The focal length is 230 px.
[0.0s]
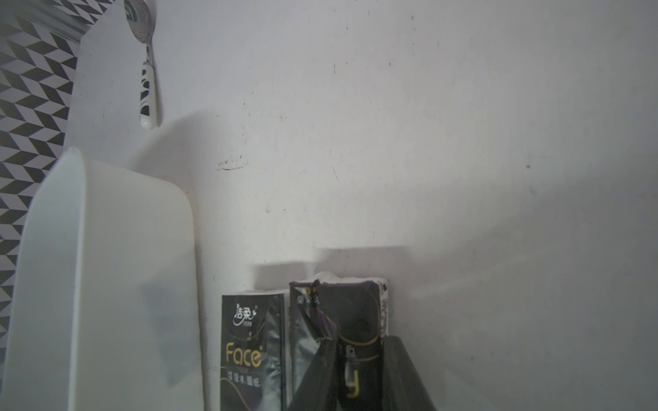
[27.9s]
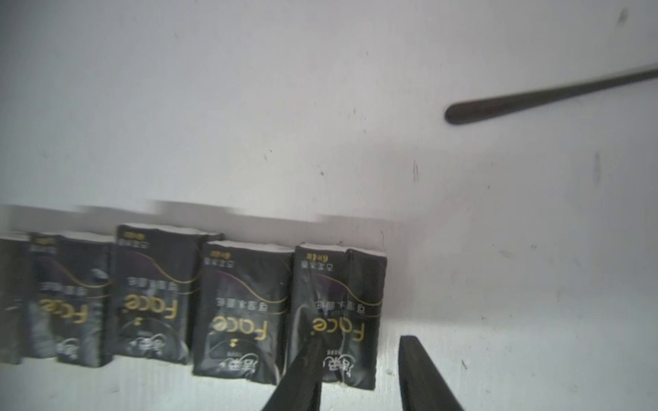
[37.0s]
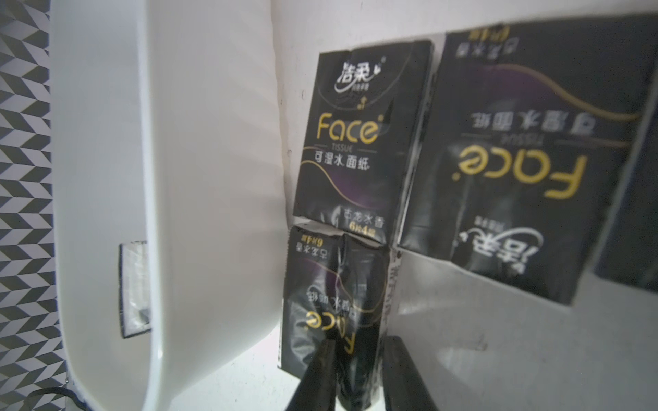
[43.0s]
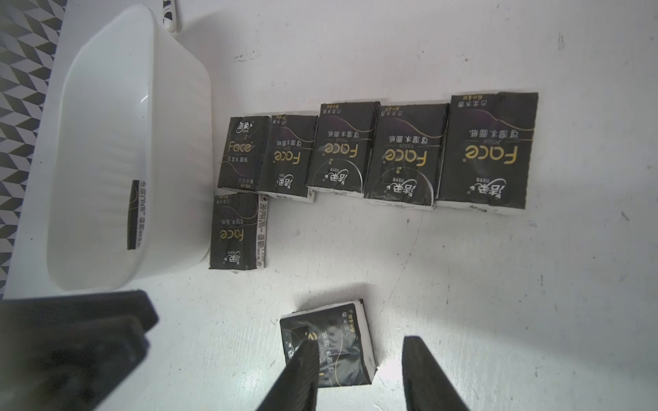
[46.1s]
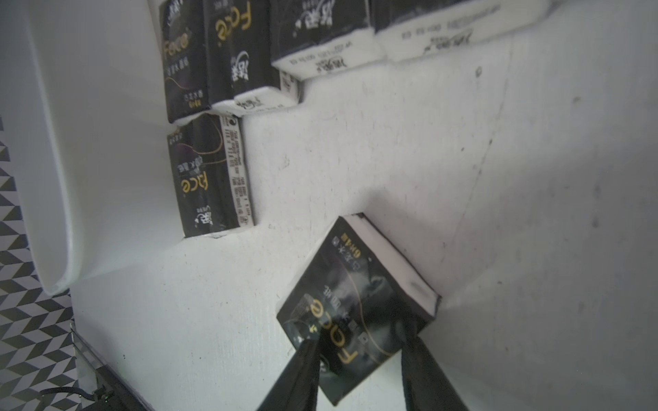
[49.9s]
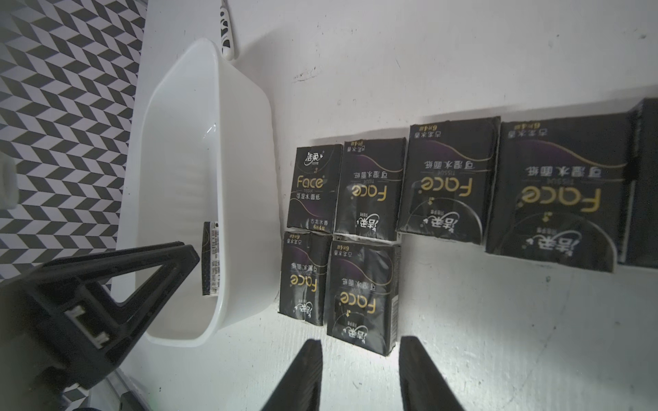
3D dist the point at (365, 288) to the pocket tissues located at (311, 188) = 0.08 m
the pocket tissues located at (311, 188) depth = 0.17 m
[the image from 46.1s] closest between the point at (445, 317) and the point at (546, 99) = the point at (546, 99)
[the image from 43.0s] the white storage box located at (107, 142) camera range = 0.28 m
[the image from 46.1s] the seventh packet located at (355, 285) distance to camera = 0.08 m
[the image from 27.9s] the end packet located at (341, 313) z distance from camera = 0.11 m
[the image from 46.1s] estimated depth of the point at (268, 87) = 0.09 m
